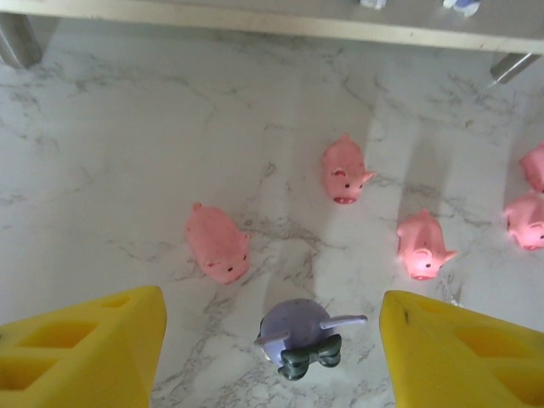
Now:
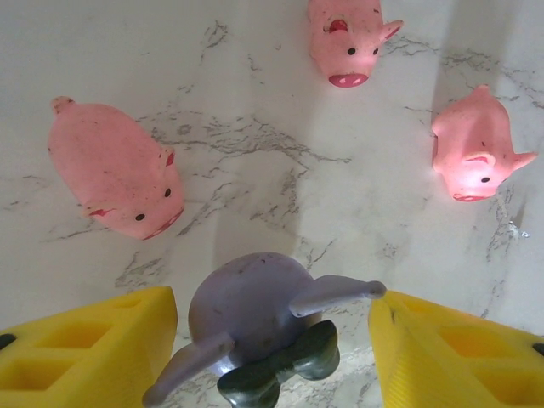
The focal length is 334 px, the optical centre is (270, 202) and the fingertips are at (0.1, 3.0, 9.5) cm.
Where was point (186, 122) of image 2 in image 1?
[250, 218]
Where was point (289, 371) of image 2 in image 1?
[316, 355]
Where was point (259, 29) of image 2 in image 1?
[293, 167]
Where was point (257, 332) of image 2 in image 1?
[302, 332]
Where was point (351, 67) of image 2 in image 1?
[347, 194]
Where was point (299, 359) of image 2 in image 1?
[322, 349]
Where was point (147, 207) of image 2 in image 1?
[235, 264]
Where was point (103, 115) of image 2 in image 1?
[217, 213]
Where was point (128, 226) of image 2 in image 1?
[222, 274]
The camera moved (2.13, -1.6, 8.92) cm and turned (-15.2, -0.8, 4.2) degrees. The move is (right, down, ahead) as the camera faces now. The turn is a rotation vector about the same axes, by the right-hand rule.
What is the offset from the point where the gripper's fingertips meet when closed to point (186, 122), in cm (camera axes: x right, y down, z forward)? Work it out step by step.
Same point in image 1: (250, 218)
Lens distortion: small
With the camera's turn undone = (250, 218) rotated by (15.2, 0.8, -4.2) degrees = (252, 130)
Disparity in x = 252 - 186 = 66 px
Pixels from centre = 252 - 270 = -18 px
Depth = (focal length · move right - pixels from centre · move ahead) / disparity = (334 · 2.13 - (-18) · 8.92) / 66 = (711.42 - (-160.56)) / 66 = 871.98 / 66 = 13.2 cm
Right of the camera = (x - centre x) · depth / focal length = (186 - 270) · 13.2 / 334 = -3.3 cm
Down from the camera = (y - centre y) · depth / focal length = (122 - 202) · 13.2 / 334 = -3.2 cm
From the fingertips = (right, down, depth) - fingertips = (-3.3, -3.2, 13.2) - (0.1, 3.0, 9.5) = (-3.4, -6.2, 3.7) cm
Would the fingertips close on that exact spot? no
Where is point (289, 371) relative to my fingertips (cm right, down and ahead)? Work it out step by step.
Same point in image 1: (316, 355)
Lens distortion: small
With the camera's turn undone = (316, 355) rotated by (15.2, 0.8, -4.2) degrees = (324, 254)
Disparity in y = 254 - 371 = -117 px
Pixels from centre = 254 - 202 = 52 px
Depth = (focal length · move down - pixels from centre · move ahead) / disparity = (334 · (-1.6) - 52 · 8.92) / (-117) = (-534.4 - 463.84) / (-117) = -998.24 / (-117) = 8.5 cm
Right of the camera = (x - centre x) · depth / focal length = (289 - 270) · 8.5 / 334 = 0.5 cm
Down from the camera = (y - centre y) · depth / focal length = (371 - 202) · 8.5 / 334 = 4.3 cm
From the fingertips = (right, down, depth) - fingertips = (0.5, 4.3, 8.5) - (0.1, 3.0, 9.5) = (0.4, 1.3, -1.0) cm
Would the fingertips close on that exact spot? yes
